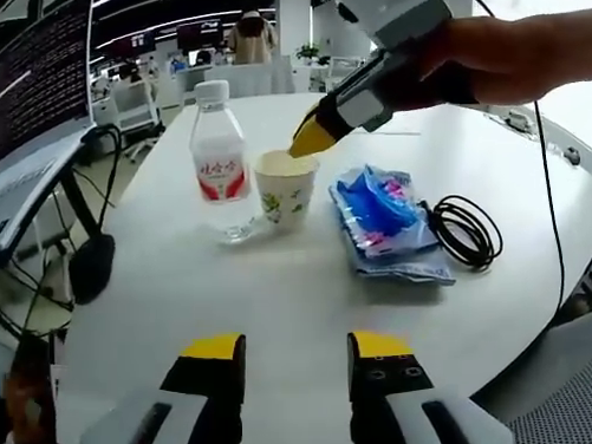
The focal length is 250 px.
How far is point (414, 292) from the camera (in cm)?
22.8
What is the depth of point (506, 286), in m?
0.220
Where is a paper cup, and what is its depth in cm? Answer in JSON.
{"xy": [285, 177], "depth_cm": 24.4}
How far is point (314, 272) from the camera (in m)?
0.251
